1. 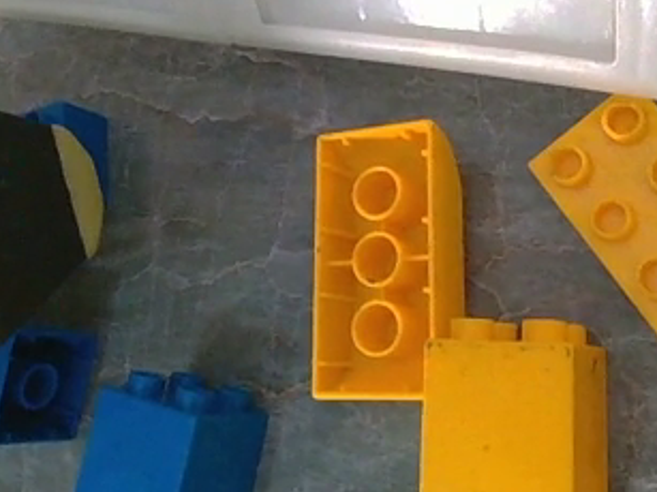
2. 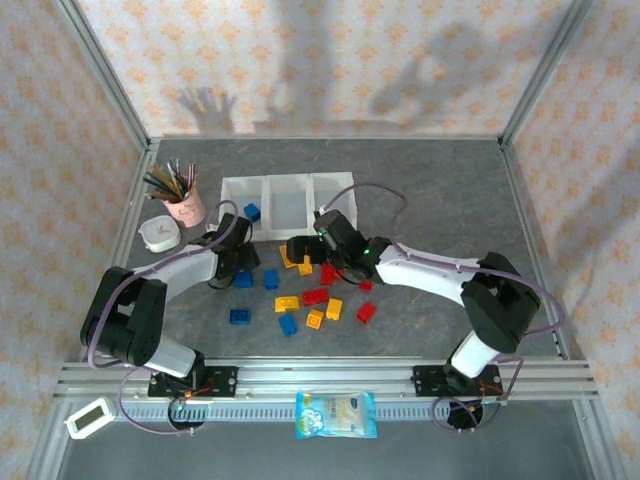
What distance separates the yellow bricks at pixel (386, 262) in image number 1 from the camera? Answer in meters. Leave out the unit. 0.203
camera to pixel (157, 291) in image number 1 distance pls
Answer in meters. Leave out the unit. 0.259
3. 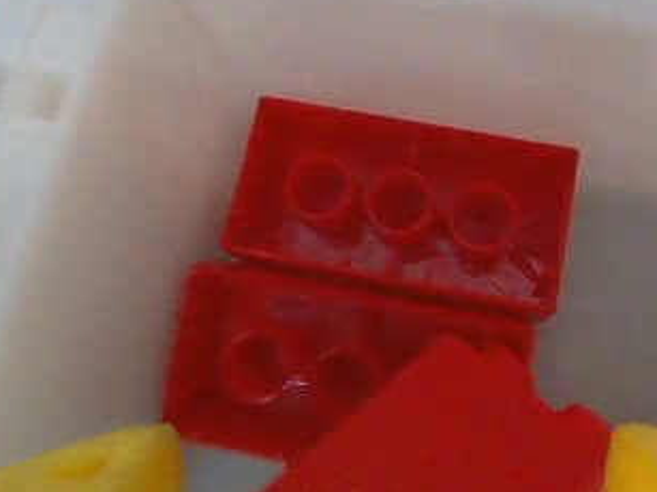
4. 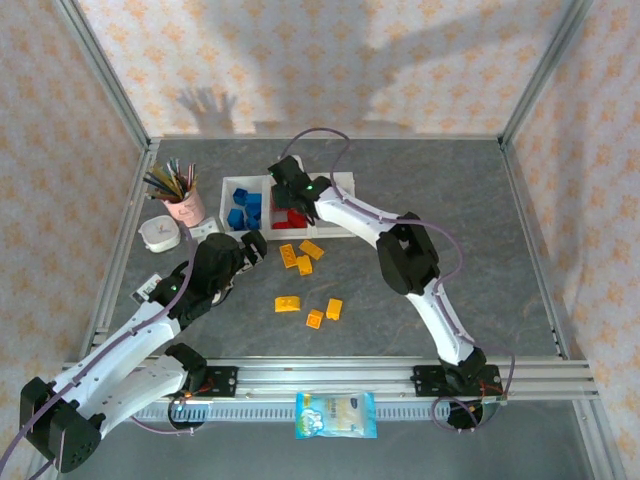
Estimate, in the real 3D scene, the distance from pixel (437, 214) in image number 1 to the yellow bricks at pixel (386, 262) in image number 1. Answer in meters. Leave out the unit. 0.018
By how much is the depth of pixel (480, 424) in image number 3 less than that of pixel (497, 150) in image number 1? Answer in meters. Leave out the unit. 0.093
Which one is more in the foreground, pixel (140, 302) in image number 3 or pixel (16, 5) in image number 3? pixel (16, 5) in image number 3
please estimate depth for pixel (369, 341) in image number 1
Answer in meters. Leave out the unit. 0.198
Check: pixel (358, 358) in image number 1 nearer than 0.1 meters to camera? No
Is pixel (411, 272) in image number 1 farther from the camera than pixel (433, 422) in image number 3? Yes
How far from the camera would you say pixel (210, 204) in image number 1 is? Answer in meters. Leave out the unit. 0.254
